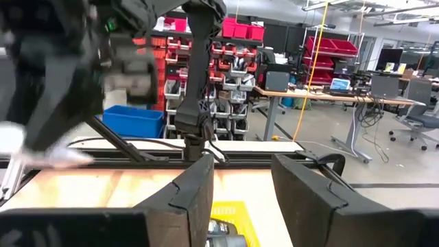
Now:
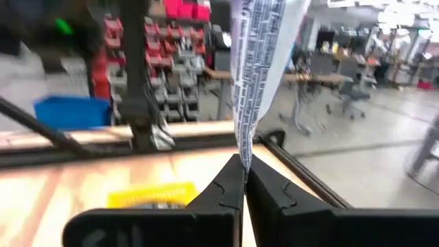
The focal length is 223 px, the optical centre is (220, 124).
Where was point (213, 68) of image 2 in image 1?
[264, 87]
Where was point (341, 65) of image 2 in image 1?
[409, 88]
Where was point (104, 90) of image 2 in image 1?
[160, 103]
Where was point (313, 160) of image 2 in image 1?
[372, 191]
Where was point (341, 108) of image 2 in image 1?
[408, 136]
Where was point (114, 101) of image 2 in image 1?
[168, 114]
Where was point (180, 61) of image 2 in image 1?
[232, 78]
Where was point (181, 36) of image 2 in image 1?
[234, 55]
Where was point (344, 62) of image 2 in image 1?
[414, 84]
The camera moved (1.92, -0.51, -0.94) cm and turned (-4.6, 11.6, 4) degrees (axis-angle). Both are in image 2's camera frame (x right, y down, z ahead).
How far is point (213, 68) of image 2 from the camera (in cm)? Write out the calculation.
Match in image 1: (264, 87)
Lens distortion: small
Without the rotation = (264, 87) rotated by (4.6, -11.6, -4) degrees = (215, 68)
Disparity in x = 215 - 213 = 2 px, too small to triangulate
Depth ≈ 218.9 cm
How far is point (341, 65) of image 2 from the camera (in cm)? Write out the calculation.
Match in image 1: (409, 88)
Lens distortion: small
Without the rotation = (409, 88) rotated by (4.6, -11.6, -4) degrees = (341, 65)
Disparity in x = 341 - 341 = 0 px, too small to triangulate
Depth ≈ 368.5 cm
